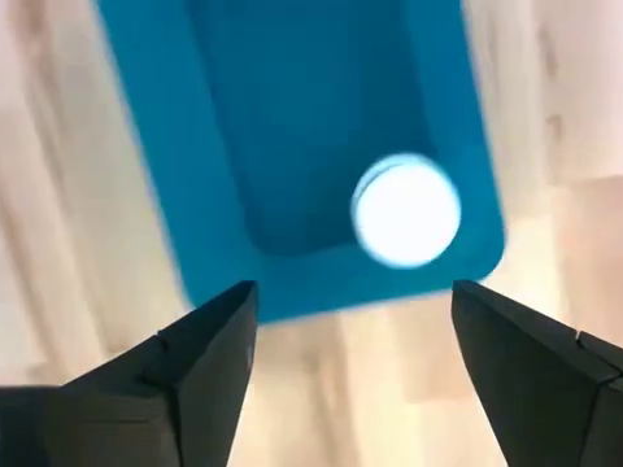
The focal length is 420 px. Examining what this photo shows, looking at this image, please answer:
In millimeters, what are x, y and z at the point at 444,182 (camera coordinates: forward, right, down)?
(142, 45, -17)

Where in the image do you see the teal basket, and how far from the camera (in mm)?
[236, 143], 223 mm

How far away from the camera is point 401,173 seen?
144 mm

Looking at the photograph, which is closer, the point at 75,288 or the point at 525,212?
the point at 525,212

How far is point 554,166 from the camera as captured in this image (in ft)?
0.662

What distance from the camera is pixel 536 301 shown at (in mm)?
217

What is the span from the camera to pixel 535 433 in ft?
0.231

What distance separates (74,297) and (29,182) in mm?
72

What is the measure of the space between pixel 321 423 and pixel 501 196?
165mm

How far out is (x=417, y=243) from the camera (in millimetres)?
148

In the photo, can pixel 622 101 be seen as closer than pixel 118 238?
Yes

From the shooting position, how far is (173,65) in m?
0.220

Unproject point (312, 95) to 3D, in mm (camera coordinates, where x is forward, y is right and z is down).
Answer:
(212, 0, -69)

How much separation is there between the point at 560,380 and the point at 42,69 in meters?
0.274

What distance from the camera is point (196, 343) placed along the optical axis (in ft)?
0.241

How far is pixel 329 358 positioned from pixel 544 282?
123mm

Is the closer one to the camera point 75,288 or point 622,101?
point 622,101

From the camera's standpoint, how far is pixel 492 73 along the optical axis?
0.198 metres
